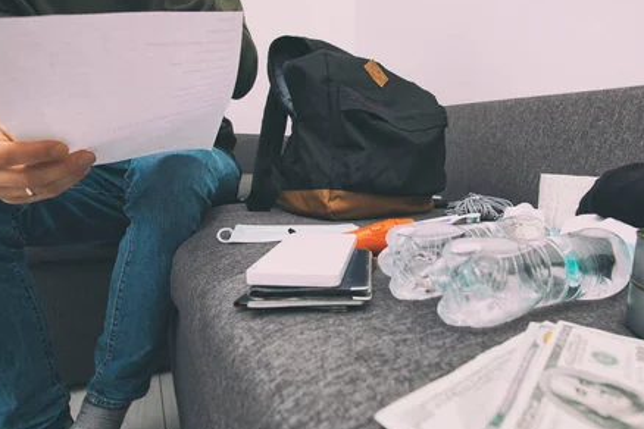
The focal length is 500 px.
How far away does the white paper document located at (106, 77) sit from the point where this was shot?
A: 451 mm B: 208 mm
A: 451 mm
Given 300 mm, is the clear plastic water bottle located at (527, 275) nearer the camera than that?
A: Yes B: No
B: No
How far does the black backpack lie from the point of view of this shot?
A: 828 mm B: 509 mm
A: 828 mm
